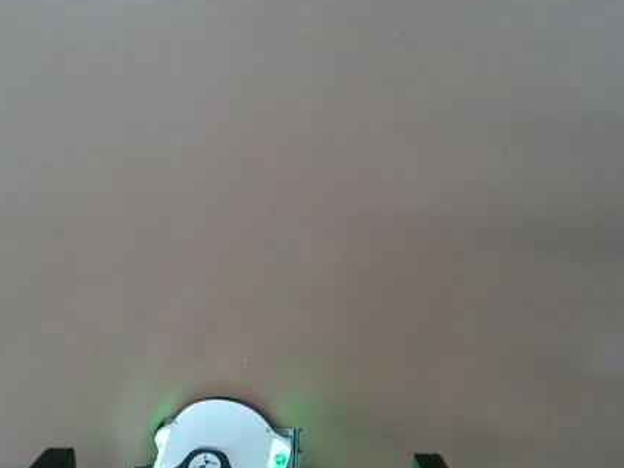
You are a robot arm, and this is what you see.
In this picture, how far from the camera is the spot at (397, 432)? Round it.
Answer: The depth is 75 centimetres.
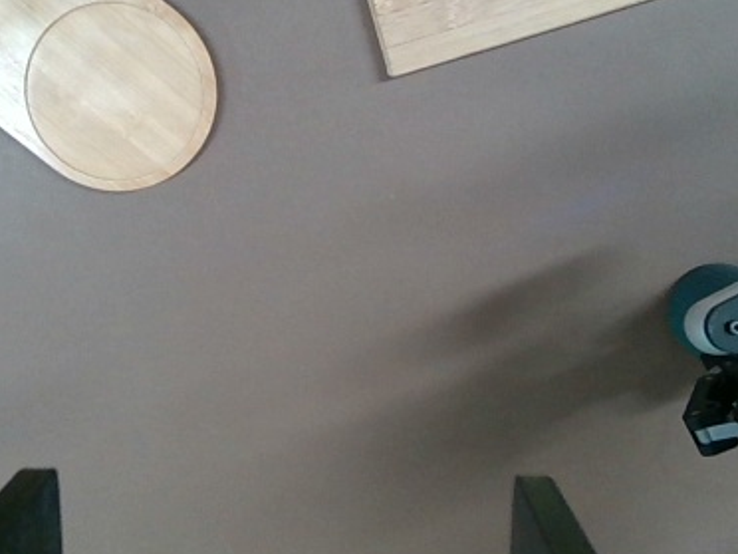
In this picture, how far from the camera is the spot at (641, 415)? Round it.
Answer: The depth is 64 centimetres.
